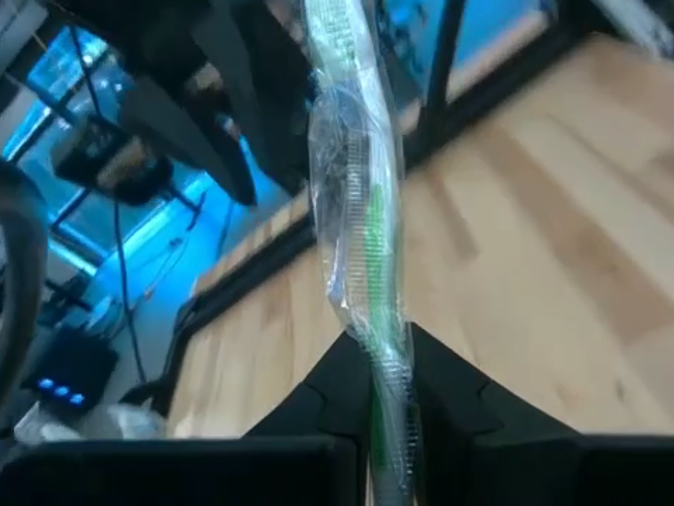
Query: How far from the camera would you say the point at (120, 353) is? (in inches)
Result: 143.7 inches
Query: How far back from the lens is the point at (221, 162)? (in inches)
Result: 7.6 inches
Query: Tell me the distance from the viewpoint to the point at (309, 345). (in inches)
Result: 20.4 inches
